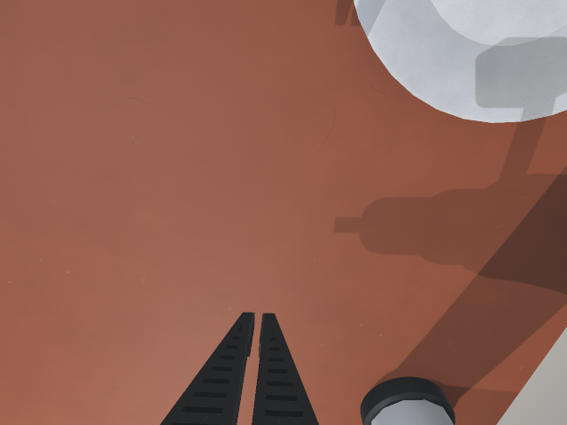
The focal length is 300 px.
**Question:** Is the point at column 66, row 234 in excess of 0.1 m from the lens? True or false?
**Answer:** True.

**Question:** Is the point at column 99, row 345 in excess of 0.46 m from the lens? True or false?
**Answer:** False.

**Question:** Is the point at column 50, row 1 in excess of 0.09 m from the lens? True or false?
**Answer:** True.

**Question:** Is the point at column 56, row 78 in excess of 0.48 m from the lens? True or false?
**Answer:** False.

